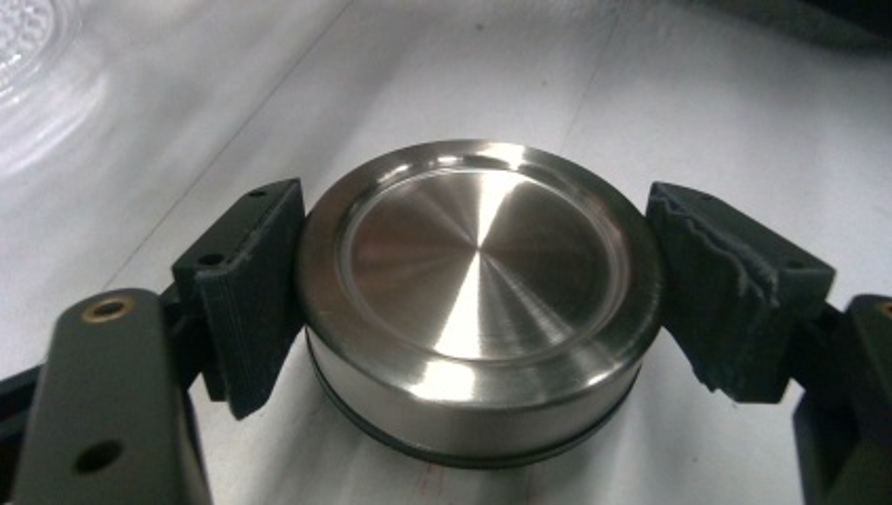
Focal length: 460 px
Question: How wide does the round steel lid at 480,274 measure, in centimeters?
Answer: 6.7 centimeters

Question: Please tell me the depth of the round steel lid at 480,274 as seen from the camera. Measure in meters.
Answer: 0.091 meters

